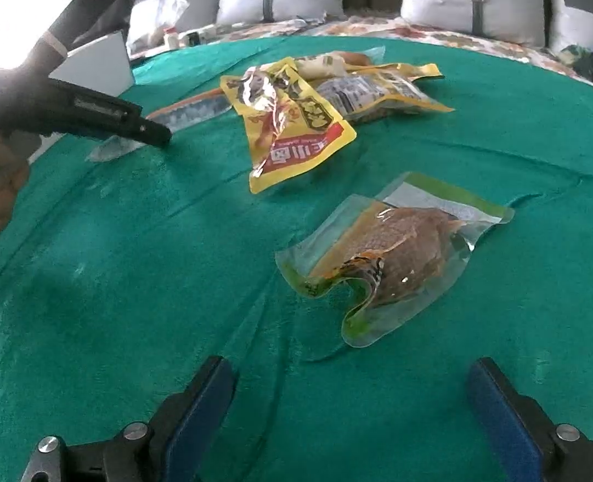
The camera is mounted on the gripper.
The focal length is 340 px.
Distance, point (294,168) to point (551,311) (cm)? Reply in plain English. It comes to 15.2 cm.
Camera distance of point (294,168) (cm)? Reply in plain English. Approximately 18.8 cm.
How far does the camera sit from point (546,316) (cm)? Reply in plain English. 11.4 cm.
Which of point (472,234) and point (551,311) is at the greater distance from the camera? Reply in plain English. It's point (472,234).
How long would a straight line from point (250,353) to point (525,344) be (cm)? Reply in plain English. My estimate is 11.0 cm.
